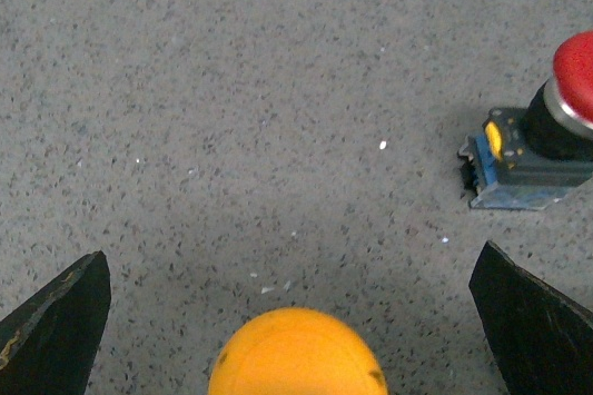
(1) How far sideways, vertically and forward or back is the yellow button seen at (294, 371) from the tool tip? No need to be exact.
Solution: 1 mm right, 11 mm down, 20 mm back
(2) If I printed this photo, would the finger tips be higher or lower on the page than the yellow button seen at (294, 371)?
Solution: higher
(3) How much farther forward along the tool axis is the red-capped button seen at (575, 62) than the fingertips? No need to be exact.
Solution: 58 mm
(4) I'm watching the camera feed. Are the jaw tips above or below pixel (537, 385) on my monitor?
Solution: above
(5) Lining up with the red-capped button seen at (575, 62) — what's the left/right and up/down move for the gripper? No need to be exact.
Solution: 95 mm right, 29 mm up
